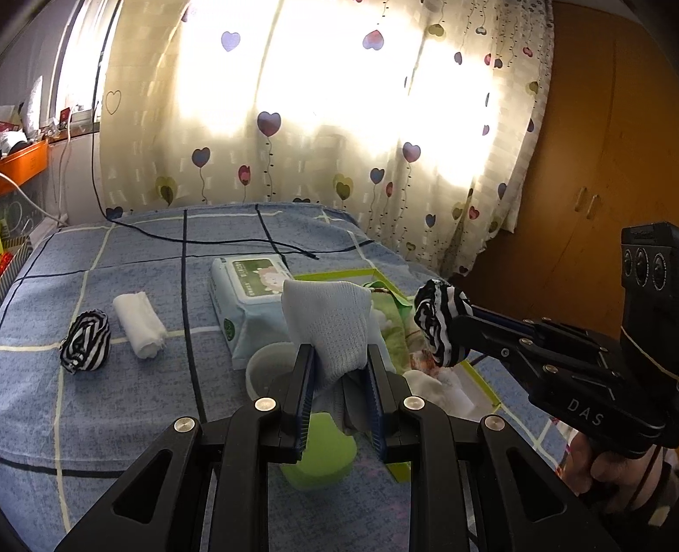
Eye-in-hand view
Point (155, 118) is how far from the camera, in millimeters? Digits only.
378
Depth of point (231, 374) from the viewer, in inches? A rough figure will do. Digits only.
10
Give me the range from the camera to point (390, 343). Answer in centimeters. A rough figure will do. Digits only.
28
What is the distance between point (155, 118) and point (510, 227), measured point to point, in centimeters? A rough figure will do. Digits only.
116
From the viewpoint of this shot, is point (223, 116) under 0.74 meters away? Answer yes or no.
yes
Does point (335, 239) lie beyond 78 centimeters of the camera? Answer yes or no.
no
